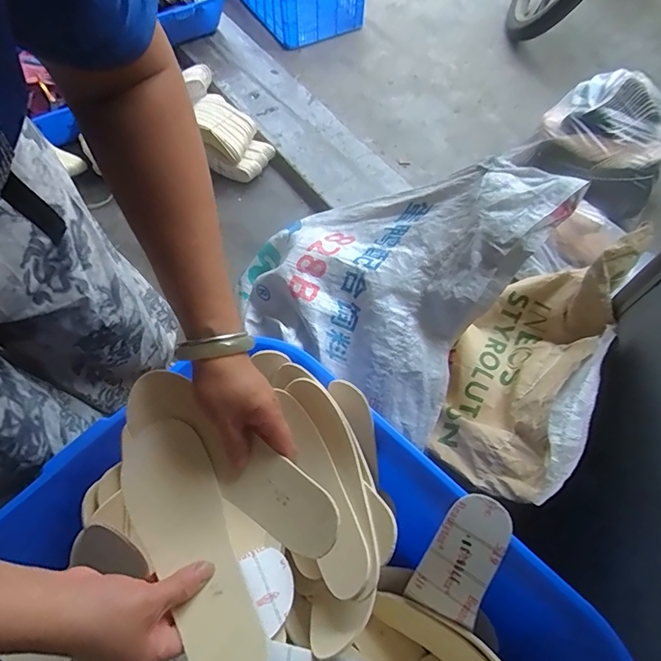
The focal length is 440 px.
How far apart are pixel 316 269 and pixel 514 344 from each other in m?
0.35

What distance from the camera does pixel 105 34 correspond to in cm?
26.2

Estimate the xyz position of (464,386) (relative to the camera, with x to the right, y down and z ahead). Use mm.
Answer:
(206, 86, 677)

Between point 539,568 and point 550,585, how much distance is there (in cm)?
1.7

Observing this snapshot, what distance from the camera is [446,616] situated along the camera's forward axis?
1.555 ft

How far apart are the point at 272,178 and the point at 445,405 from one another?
117.3 centimetres

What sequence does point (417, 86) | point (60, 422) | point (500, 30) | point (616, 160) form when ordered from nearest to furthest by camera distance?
point (60, 422), point (616, 160), point (417, 86), point (500, 30)

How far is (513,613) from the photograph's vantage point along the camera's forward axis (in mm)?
451

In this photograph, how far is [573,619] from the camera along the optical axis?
16.16 inches

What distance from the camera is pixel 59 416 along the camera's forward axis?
66.1 cm

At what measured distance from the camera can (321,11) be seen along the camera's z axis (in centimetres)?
197.9

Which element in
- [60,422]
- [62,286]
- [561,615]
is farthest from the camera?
[60,422]

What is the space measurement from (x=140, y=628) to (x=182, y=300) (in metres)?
0.25

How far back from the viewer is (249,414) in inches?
14.89

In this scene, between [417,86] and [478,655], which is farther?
[417,86]

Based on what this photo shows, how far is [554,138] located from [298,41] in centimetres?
122.9

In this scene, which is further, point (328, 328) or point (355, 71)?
point (355, 71)

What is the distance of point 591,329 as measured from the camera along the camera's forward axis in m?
0.63

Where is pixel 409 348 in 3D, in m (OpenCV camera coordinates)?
(0.114, 0.026, 0.637)

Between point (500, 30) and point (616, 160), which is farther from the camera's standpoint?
point (500, 30)

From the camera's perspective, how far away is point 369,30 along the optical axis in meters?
2.11

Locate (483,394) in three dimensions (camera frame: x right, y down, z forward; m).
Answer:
(0.230, 0.096, 0.662)

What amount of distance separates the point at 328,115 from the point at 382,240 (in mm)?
1198
